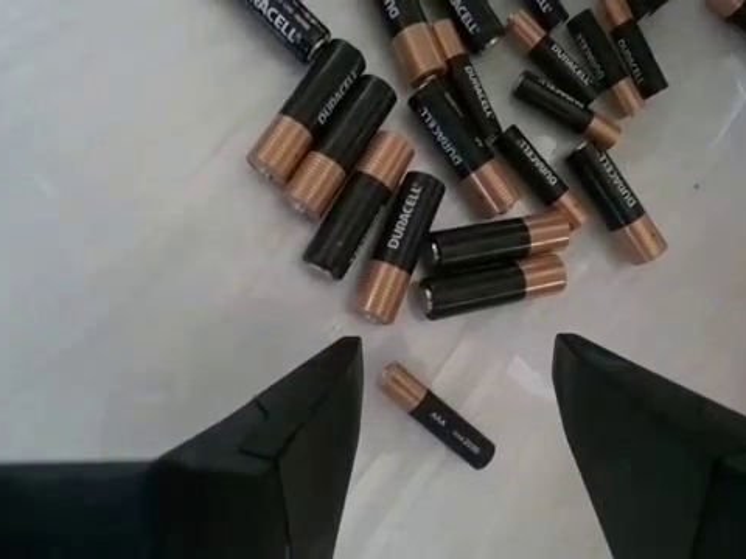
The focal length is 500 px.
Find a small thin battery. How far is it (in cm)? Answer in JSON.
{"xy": [439, 415], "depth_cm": 15.5}
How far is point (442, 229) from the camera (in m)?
0.170
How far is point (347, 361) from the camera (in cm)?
9.3
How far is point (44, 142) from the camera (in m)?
0.140
